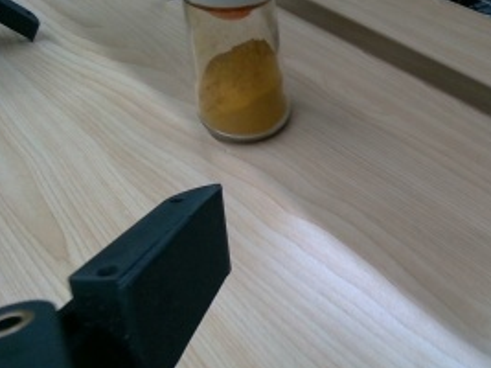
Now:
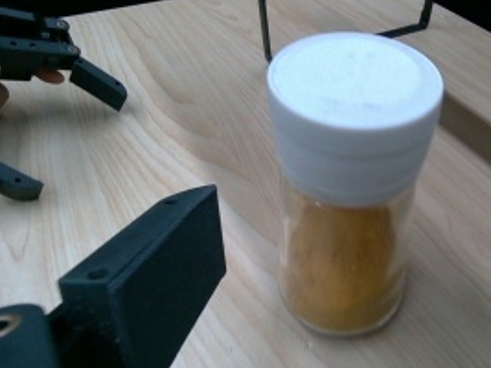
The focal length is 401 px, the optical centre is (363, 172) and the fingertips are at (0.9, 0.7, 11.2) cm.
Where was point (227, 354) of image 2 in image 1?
[167, 163]
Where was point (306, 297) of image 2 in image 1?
[218, 109]
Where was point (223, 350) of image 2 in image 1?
[164, 161]
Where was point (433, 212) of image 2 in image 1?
[310, 74]
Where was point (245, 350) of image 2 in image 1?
[181, 159]
